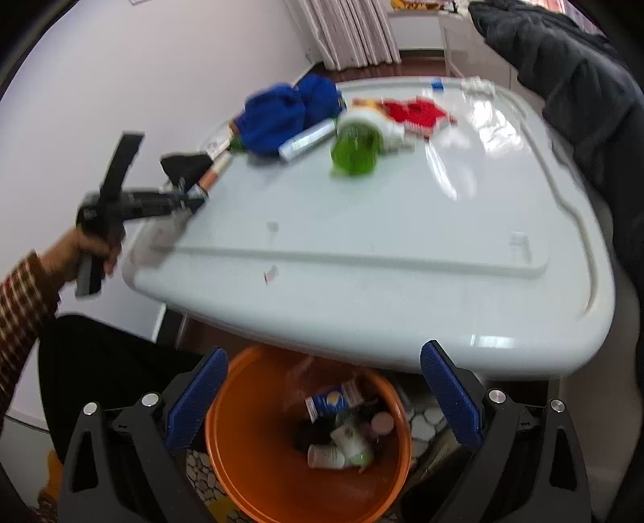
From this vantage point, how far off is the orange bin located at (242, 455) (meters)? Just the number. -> 0.271
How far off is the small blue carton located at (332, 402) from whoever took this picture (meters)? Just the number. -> 0.421
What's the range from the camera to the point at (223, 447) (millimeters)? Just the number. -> 246
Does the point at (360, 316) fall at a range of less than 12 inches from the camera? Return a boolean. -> true
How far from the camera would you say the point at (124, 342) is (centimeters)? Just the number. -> 28.0
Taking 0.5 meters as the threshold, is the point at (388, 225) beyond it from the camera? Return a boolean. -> false
